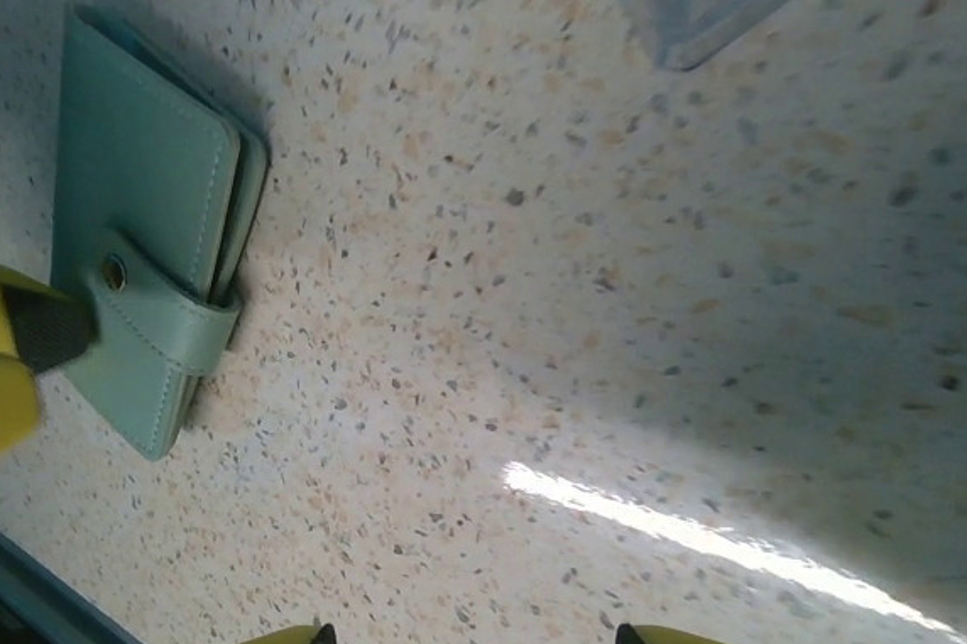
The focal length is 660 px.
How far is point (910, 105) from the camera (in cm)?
8.8
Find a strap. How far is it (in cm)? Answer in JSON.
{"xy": [183, 328], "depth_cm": 17.1}
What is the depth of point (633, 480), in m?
0.13
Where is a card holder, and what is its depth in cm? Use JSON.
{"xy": [161, 169], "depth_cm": 16.5}
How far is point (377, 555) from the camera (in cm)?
17.4
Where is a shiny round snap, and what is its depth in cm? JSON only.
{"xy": [112, 266], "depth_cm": 17.9}
